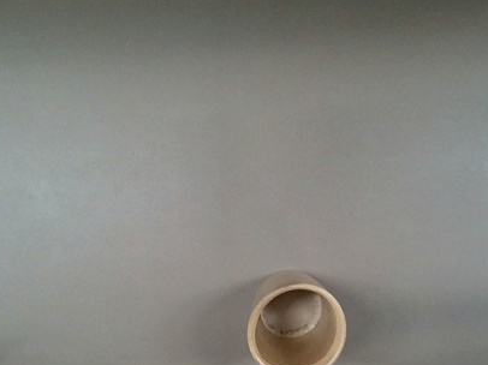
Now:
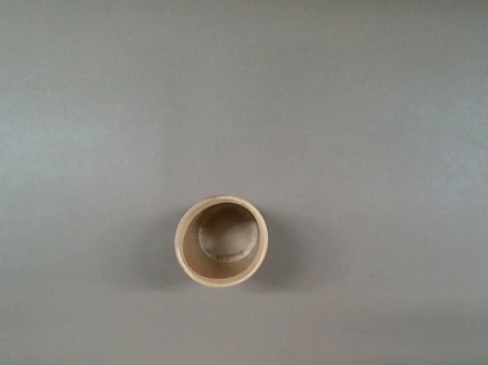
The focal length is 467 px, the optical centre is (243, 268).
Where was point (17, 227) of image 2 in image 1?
[73, 313]
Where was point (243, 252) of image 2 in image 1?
[307, 326]
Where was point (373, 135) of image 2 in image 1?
[436, 194]
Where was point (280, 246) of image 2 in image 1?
[346, 316]
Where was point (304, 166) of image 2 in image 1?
[366, 231]
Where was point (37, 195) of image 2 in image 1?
[92, 279]
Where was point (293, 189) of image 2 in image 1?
[356, 255]
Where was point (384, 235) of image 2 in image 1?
[455, 297]
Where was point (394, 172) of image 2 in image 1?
[462, 231]
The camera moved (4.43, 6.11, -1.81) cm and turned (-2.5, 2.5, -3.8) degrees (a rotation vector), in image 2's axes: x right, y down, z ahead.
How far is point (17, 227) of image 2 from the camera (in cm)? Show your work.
Same point in image 1: (73, 313)
Lens distortion: small
With the camera's turn undone = (73, 313) rotated by (2.5, -2.5, 3.8) degrees = (48, 281)
Parallax in y = 281 - 227 = 54 px
Pixels from centre = 281 - 268 = 13 px
Depth = (focal length × move down - pixels from centre × move ahead) / parallax = (467 × 6.11 - 13 × (-1.81)) / 54 = (2853.37 - (-23.53)) / 54 = 2876.9 / 54 = 53.3 cm
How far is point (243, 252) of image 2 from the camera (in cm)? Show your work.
Same point in image 1: (307, 326)
Lens distortion: small
With the camera's turn undone = (307, 326) rotated by (2.5, -2.5, 3.8) degrees = (283, 309)
Parallax in y = 309 - 252 = 57 px
Pixels from centre = 309 - 268 = 41 px
Depth = (focal length × move down - pixels from centre × move ahead) / parallax = (467 × 6.11 - 41 × (-1.81)) / 57 = (2853.37 - (-74.21)) / 57 = 2927.58 / 57 = 51.4 cm
